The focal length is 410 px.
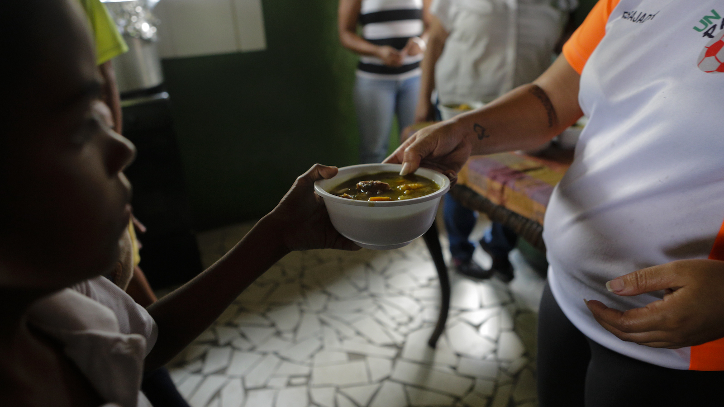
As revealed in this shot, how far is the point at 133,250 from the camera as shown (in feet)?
3.86

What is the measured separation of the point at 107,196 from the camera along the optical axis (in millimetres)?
352

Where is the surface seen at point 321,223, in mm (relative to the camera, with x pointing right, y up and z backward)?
(-77, -39, -793)

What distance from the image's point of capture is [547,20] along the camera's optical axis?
1.94 m

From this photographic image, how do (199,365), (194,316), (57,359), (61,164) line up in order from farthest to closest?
(199,365)
(194,316)
(57,359)
(61,164)

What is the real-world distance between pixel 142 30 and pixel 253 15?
3.11 feet

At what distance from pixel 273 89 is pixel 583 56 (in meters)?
2.41

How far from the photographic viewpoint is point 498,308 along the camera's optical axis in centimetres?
213

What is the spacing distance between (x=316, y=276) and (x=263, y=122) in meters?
1.24

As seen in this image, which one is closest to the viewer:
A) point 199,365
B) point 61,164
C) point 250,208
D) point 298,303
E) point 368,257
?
point 61,164

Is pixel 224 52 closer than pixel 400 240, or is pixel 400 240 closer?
pixel 400 240

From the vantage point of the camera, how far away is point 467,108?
1.69m

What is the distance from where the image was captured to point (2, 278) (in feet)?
1.06

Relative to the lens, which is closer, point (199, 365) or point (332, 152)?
point (199, 365)

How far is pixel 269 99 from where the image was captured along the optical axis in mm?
2979

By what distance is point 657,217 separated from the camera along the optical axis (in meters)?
0.67

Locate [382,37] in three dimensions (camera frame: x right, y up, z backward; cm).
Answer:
(13, 104, -259)

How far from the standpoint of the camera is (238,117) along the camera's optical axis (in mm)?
2924

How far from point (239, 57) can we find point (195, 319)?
252 cm

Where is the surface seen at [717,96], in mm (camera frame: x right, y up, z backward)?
(519, 156, -604)

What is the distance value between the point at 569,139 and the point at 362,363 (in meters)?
1.23

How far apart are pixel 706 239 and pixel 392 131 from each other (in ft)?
9.35

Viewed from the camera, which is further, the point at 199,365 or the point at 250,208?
the point at 250,208
